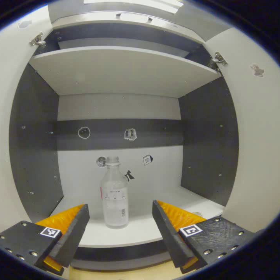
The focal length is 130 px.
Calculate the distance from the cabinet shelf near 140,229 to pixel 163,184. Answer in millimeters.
About 281 millimeters.
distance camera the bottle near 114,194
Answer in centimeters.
About 23.0 centimeters.
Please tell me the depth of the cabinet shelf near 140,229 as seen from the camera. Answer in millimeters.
About 235 millimeters.
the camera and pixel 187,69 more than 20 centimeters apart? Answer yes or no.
Yes.
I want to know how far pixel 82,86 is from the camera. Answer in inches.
About 13.7 inches.
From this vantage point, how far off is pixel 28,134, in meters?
About 0.193 meters.
